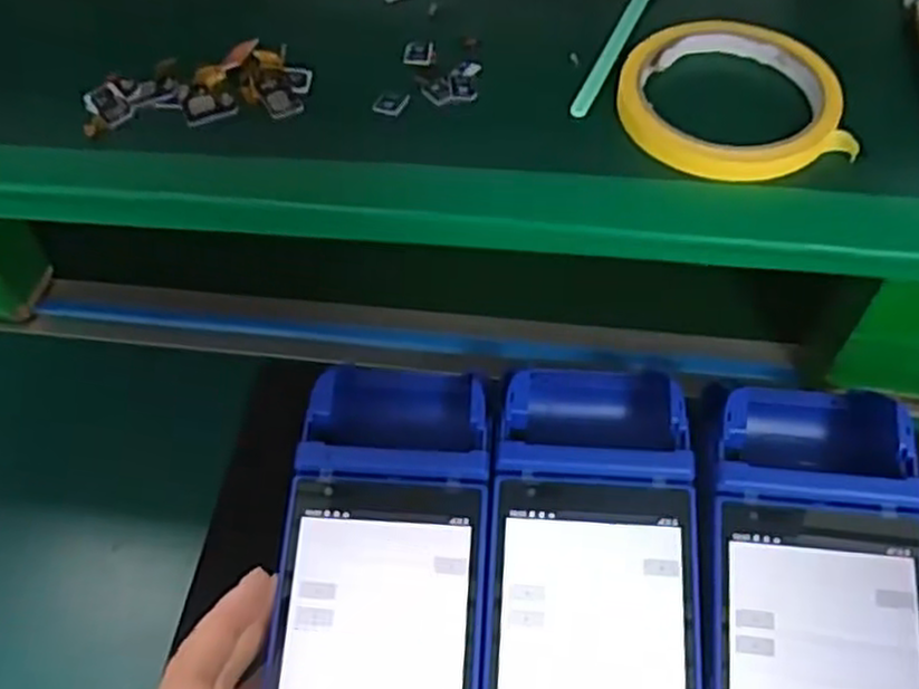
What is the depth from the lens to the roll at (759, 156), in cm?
35.4
